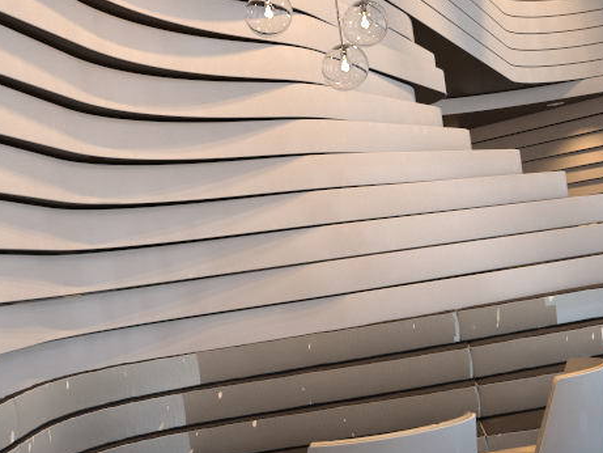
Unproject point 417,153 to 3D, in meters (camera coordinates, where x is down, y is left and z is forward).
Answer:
(-0.40, -0.64, 6.62)

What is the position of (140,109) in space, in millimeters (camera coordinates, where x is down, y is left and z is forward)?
(-496, 683, 4905)

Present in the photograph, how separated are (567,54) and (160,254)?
892 cm

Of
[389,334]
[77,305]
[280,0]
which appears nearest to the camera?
[280,0]

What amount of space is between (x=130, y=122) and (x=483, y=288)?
7.69 ft

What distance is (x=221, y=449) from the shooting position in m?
5.47

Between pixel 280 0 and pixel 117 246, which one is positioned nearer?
pixel 280 0

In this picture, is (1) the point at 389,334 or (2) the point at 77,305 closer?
(2) the point at 77,305

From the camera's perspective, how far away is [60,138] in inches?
169

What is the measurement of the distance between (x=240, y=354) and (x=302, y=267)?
542mm

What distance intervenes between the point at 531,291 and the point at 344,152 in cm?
135

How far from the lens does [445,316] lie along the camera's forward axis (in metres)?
6.11

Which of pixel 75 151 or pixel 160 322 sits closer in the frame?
pixel 75 151

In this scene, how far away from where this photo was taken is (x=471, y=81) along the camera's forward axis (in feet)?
40.2

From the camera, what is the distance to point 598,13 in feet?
43.9

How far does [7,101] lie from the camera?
3.80 metres

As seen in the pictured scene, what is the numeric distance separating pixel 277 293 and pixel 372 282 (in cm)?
55

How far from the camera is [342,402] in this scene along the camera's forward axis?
5739 millimetres

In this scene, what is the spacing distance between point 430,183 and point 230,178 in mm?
1422

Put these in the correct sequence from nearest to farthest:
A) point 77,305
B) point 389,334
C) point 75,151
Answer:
point 75,151
point 77,305
point 389,334

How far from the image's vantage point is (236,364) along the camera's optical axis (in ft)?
18.5

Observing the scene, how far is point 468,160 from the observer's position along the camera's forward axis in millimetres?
7051

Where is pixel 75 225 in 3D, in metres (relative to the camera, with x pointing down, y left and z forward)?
(-0.01, 0.94, 4.76)
